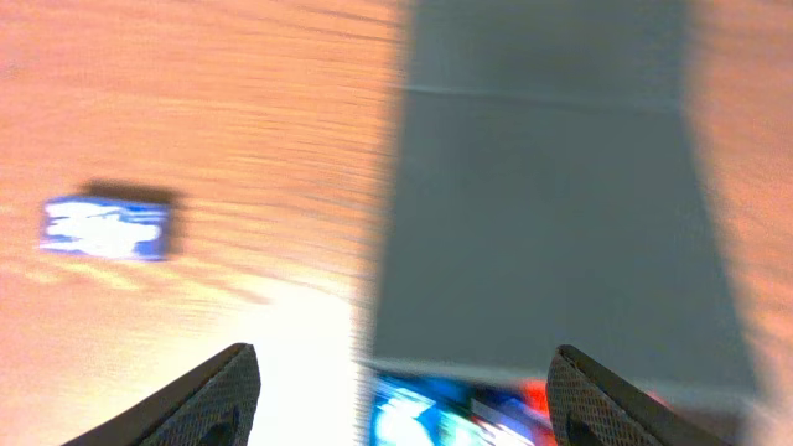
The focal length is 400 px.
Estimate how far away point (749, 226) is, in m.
0.268
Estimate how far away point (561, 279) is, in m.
0.216
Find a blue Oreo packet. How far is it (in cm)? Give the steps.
Location: (97, 227)
Endpoints: (44, 221), (166, 234)
Span in the image = √((166 - 44)² + (234 - 221)²) = 123 px
Real span ≈ 7.9 cm
Depth = focal length × real span / span in the image = 400 × 7.9 / 123 = 25.7 cm
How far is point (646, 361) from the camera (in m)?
0.198
